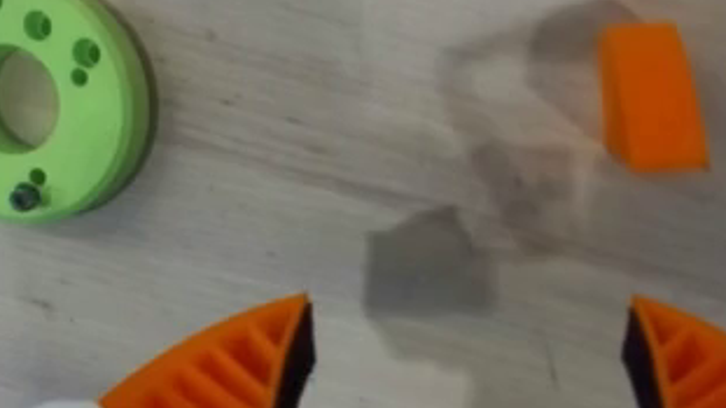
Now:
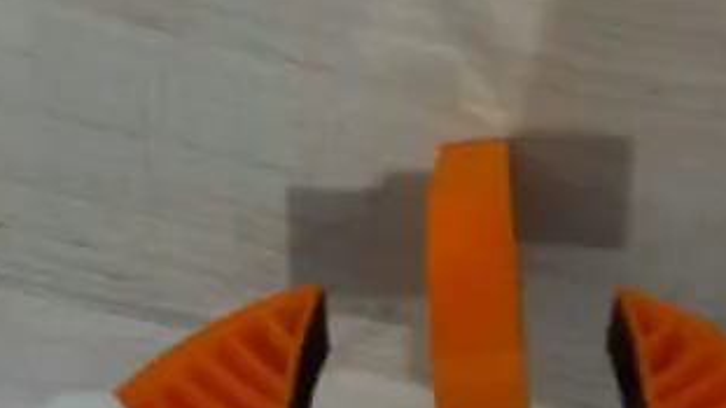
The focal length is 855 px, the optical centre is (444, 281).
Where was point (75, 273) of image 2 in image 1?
[282, 146]
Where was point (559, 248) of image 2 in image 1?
hidden
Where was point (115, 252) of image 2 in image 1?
[318, 127]
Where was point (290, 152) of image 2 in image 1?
[474, 40]
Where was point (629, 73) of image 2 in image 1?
out of view
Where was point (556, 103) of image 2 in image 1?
out of view
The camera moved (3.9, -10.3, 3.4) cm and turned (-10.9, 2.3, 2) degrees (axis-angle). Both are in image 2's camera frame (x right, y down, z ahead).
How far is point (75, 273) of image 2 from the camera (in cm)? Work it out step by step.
In image 1: (282, 146)
Lens distortion: small
With the camera's turn undone = (282, 146) rotated by (10.9, -2.3, -2) degrees = (229, -23)
Shift in y = -23 - 273 = -296 px
Pixels from centre = -23 - 281 = -304 px
Depth = (focal length * move down - pixels from centre * move ahead) / shift = (855 * (-10.3) - (-304) * 3.4) / (-296) = (-8806.5 - (-1033.6)) / (-296) = -7772.9 / (-296) = 26.3 cm
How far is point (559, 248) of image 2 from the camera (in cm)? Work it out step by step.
In image 1: hidden, so can't triangulate
Estimated depth ≈ 25.2 cm
